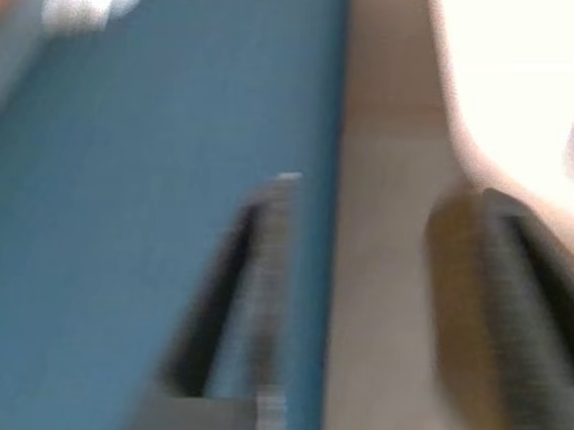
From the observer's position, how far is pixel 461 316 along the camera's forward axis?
3.939 ft

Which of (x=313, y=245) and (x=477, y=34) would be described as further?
(x=313, y=245)

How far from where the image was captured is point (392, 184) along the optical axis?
1475 mm

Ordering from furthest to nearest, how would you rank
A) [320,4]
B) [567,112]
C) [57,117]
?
[320,4] > [57,117] > [567,112]

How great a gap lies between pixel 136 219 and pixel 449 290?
0.673 m

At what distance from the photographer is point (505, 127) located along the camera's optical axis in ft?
1.527

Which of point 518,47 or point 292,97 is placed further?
point 292,97

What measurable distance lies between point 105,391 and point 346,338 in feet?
2.022

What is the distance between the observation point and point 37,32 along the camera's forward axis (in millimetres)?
1145

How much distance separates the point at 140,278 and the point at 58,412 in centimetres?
17.1

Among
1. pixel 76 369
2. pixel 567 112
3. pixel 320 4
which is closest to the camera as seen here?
pixel 567 112

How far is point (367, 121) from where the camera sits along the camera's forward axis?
67.65 inches

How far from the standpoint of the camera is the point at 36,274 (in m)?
0.739

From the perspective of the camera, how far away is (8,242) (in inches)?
30.52

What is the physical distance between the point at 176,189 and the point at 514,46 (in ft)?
1.486

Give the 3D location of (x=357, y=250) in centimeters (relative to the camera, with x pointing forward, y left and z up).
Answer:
(134.1, -14.8, -7.1)

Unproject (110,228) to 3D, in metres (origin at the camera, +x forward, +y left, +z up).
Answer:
(0.790, 0.205, -0.015)

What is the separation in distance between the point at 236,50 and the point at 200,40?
0.069 meters

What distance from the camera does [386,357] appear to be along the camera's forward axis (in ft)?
3.740

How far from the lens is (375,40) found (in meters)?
1.658

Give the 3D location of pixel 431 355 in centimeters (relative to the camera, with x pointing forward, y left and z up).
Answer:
(114.0, -25.5, -24.5)

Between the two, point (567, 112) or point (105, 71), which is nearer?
point (567, 112)

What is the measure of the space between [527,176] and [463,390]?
29.65 inches
